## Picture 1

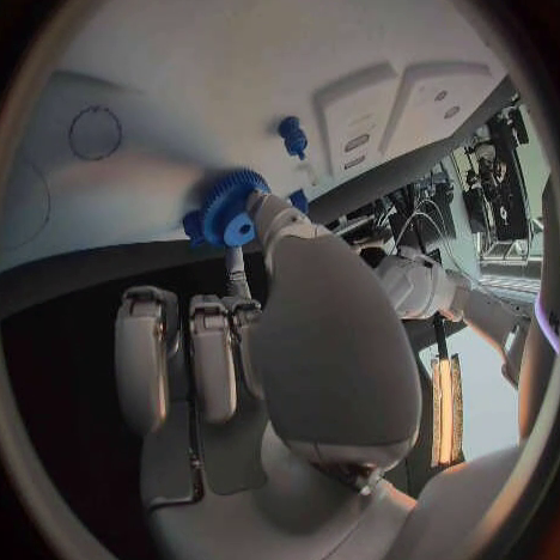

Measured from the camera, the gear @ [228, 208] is 129 mm away.
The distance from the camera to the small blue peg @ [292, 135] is 80 mm.
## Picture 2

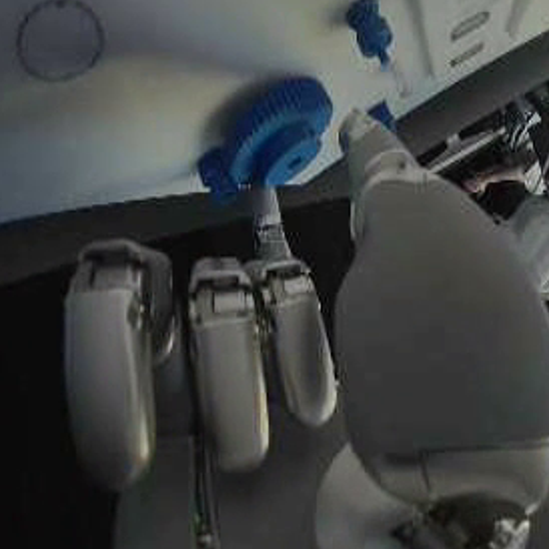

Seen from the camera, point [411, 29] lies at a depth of 94 mm.
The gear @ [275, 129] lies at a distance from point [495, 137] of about 1499 mm.
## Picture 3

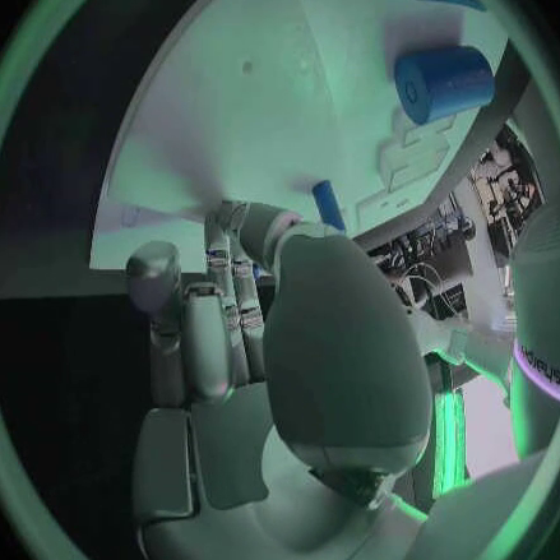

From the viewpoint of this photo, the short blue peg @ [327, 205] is 121 mm away.
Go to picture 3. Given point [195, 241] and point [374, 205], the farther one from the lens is point [374, 205].
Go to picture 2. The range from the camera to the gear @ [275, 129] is 119 mm.
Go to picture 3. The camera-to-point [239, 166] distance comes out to 89 mm.
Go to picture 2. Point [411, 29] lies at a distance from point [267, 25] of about 75 mm.
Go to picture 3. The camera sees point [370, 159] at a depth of 129 mm.
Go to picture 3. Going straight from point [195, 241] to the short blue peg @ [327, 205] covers 127 mm.
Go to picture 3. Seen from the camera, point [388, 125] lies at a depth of 95 mm.
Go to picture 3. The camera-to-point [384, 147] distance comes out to 116 mm.
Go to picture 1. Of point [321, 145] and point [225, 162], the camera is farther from point [321, 145].
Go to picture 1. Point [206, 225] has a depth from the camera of 118 mm.
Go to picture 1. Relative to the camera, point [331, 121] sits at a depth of 82 mm.
